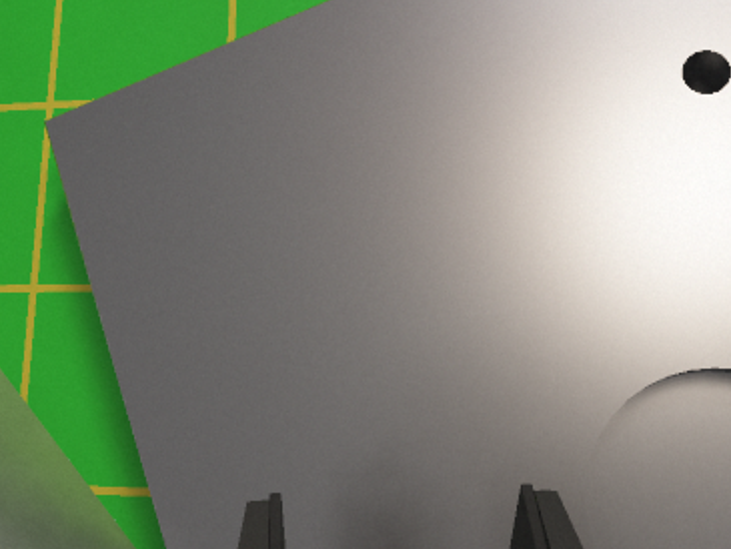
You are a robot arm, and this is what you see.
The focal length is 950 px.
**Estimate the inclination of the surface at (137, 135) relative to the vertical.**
about 90 deg

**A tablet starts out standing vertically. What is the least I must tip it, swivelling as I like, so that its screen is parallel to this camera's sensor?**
about 76 deg

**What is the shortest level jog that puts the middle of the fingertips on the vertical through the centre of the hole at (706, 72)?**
about 9 cm

